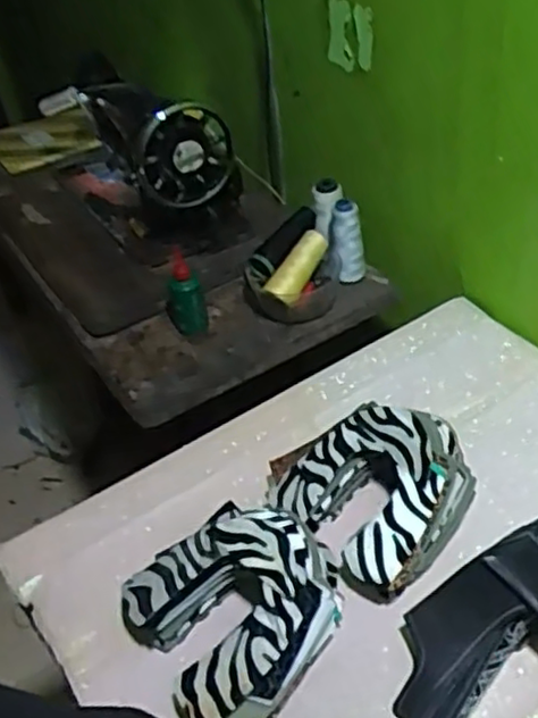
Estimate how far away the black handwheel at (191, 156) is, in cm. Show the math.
Endpoints: (185, 101), (185, 209)
Real size: about 14.0 cm
Size in pixels = 209 - 101 = 108 px
Focal length: about 760 px
Distance from the camera = focal length * real size / size in pixels = 760 * 14.0 / 108 = 98.5 cm
